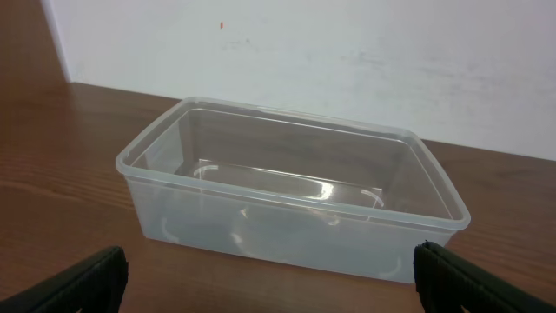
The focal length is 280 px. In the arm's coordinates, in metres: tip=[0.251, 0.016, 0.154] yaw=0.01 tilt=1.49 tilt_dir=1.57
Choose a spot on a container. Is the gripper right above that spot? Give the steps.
Container: at (307, 190)
Going straight down, the gripper lands: below the image
Offset right in the image: about 0.062 m
Offset up in the image: about 0.258 m
Image right, in the arm's axes = (cos(yaw), sin(yaw)) = (cos(0.01), sin(0.01)) = (1.000, 0.010)
Image up, in the arm's axes = (-sin(yaw), cos(yaw)) = (-0.010, 1.000)
Move = offset right * image right + offset up * image up = 0.062 * (1.000, 0.010) + 0.258 * (-0.010, 1.000) = (0.059, 0.259) m
Target = tip + move = (0.251, 0.016) + (0.059, 0.259) = (0.310, 0.275) m
Length of the move = sqrt(0.059^2 + 0.259^2) = 0.266 m
Lined up (within 0.02 m)? 0.266 >= 0.02, so no
